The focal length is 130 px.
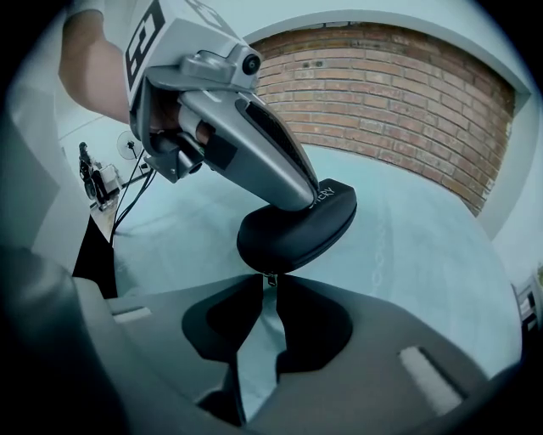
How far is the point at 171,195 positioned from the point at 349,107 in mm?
787

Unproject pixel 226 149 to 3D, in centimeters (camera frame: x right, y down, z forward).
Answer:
(-3.0, -4.1, 7.6)

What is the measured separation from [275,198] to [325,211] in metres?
0.047

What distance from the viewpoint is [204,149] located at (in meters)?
0.078

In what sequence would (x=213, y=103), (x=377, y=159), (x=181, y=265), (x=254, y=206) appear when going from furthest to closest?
(x=377, y=159)
(x=254, y=206)
(x=181, y=265)
(x=213, y=103)

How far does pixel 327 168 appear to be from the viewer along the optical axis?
0.358 m

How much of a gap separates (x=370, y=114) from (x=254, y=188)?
0.710m

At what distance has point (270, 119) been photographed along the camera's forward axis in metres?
0.107

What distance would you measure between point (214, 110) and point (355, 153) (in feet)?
2.337

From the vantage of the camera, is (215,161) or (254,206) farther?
(254,206)

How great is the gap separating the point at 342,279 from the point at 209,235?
6.88 inches

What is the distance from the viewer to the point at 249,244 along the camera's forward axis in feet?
0.327

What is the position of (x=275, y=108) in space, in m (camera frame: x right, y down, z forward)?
(0.013, -0.636, 0.655)

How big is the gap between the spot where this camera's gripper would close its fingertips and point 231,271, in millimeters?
47

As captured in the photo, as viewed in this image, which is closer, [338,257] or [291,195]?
[291,195]

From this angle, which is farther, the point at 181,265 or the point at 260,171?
the point at 181,265

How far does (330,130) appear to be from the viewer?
1.864ft

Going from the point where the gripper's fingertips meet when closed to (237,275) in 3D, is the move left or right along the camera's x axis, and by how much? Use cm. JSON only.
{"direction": "left", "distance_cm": 3.1}

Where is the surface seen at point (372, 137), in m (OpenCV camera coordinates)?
(0.473, -0.360, 0.467)

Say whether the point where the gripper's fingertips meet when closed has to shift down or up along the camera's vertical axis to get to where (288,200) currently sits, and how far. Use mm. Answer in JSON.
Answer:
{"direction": "up", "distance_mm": 63}

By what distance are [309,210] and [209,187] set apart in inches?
10.34

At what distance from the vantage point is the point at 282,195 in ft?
0.325

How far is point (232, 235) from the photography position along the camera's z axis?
0.171 metres

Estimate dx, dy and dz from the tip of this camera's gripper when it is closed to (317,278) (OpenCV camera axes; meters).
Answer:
(0.052, 0.013, 0.012)

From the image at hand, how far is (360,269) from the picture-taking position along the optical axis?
0.120m

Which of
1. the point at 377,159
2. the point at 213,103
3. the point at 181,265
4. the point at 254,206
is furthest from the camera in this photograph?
the point at 377,159

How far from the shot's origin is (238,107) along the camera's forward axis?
0.079 meters
